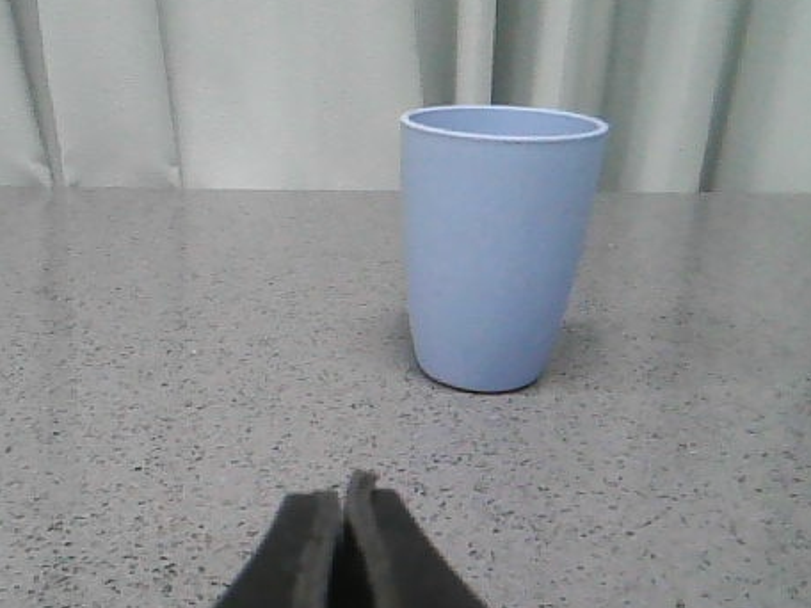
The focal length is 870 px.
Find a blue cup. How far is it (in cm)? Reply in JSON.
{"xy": [498, 180], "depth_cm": 30.8}
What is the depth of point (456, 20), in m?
0.64
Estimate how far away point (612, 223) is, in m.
0.60
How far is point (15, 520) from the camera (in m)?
0.27
